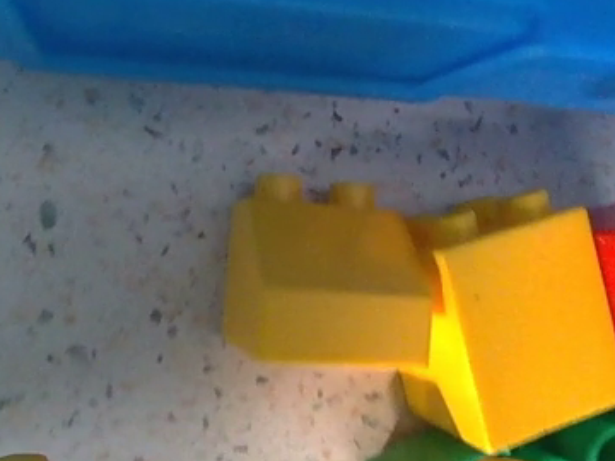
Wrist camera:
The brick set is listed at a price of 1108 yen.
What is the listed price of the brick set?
The listed price of the brick set is 1108 yen.
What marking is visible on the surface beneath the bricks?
The surface is covered with small, irregular dark speckles.
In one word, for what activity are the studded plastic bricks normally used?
Building
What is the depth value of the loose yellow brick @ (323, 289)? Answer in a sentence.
Its depth is about 11.3 cm.
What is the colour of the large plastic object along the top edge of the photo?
Bright blue
